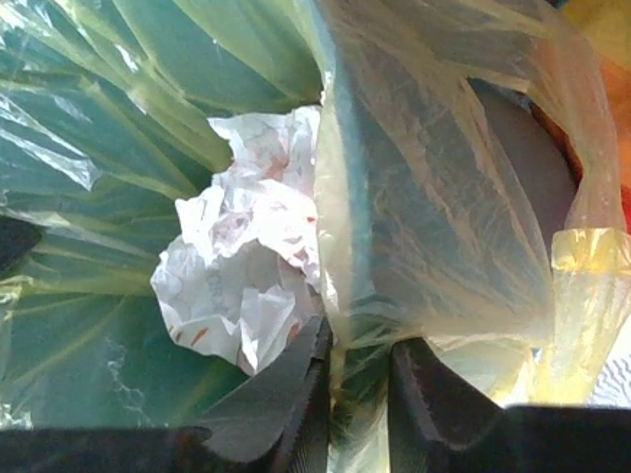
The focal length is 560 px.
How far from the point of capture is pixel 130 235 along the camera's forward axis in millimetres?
307

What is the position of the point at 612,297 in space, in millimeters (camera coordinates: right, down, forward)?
(103, 21, 187)

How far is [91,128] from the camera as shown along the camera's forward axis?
295 mm

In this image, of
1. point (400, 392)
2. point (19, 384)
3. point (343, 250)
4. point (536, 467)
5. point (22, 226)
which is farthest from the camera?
point (22, 226)

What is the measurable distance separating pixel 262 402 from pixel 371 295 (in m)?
0.038

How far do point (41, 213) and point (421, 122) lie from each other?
0.715 feet

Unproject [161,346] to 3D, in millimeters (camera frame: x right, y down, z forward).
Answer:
(-78, 56, 290)

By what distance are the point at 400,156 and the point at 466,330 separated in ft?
0.150

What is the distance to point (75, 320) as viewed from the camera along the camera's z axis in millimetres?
287

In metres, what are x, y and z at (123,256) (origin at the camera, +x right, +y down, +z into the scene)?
(-0.101, 0.011, 0.305)

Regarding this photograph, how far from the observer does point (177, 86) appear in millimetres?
295

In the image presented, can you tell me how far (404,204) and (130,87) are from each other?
210mm

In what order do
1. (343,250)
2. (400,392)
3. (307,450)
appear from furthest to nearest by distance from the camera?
1. (343,250)
2. (400,392)
3. (307,450)

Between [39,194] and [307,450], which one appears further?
[39,194]

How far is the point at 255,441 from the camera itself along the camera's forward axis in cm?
6.8

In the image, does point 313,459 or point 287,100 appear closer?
point 313,459

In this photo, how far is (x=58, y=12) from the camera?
0.270 m

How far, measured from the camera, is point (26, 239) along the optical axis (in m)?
0.278

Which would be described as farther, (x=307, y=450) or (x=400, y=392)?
(x=400, y=392)

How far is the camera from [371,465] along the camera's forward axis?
12.8cm

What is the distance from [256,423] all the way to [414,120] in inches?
3.51

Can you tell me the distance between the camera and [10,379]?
0.256 meters

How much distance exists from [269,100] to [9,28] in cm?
12.2
